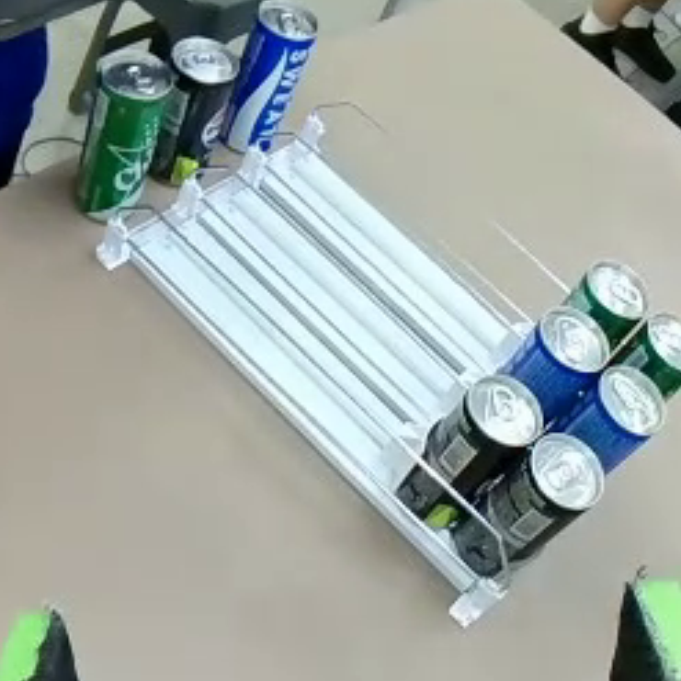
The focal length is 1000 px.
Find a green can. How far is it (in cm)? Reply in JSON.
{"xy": [136, 81], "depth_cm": 67.0}
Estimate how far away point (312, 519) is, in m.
0.664
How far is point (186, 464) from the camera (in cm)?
65.9
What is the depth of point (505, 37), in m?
1.103
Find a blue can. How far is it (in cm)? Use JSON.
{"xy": [618, 412], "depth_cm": 60.9}
